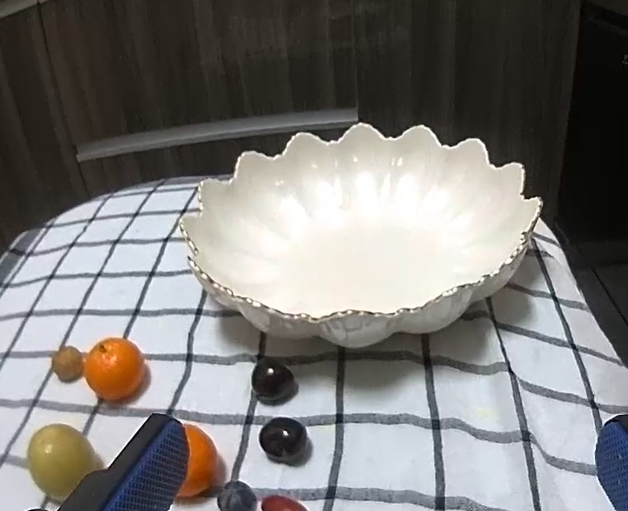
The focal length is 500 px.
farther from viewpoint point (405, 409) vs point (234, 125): point (234, 125)
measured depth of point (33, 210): 1026 millimeters
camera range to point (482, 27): 779 millimeters
